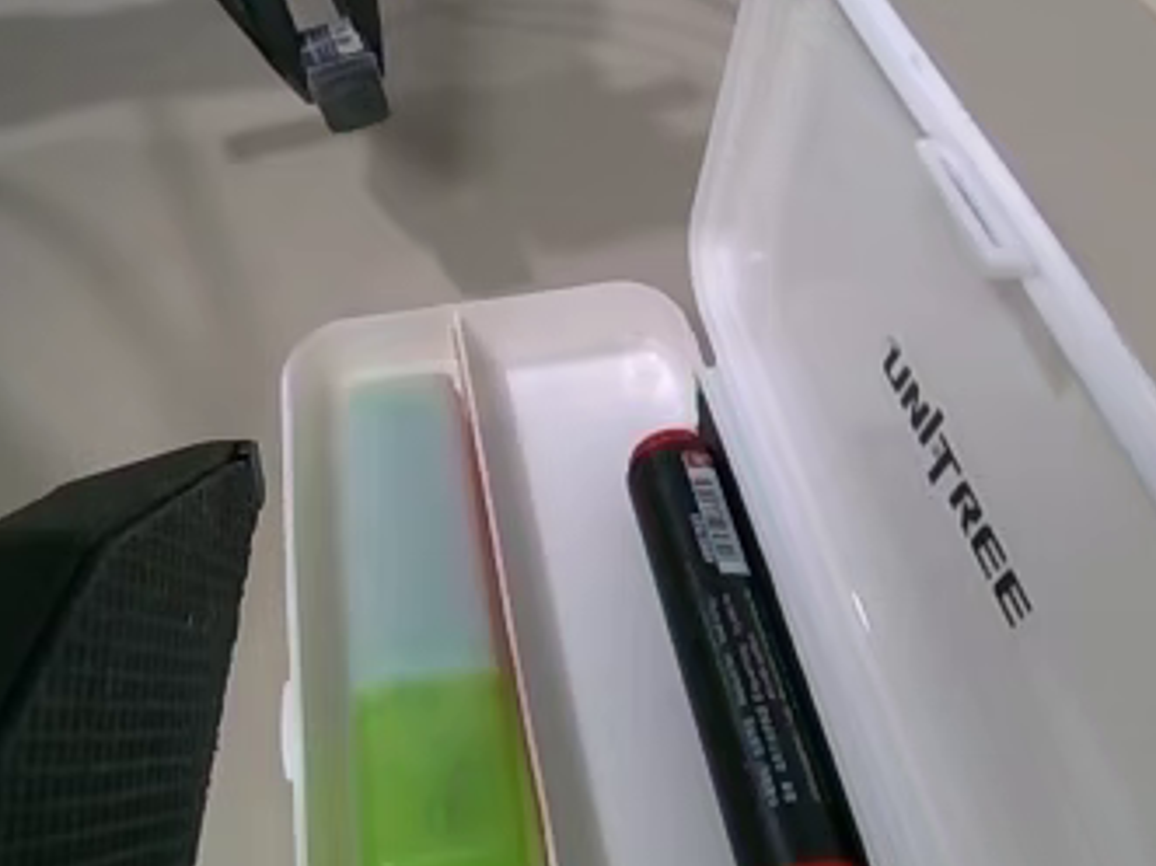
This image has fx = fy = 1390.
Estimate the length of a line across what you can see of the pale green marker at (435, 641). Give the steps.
Actual span ≈ 2.7 cm
Opposite edges: (347, 652), (496, 635)
Span in pixels = √((496 − 347)² + (652 − 635)²) = 150 px
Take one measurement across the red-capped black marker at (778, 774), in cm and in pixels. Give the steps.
Actual span ≈ 1.8 cm
Opposite edges: (716, 796), (825, 759)
Span in pixels = √((825 − 716)² + (796 − 759)²) = 115 px
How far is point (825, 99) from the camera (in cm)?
23.8
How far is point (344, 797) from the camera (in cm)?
22.3
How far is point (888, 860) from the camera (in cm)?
20.6
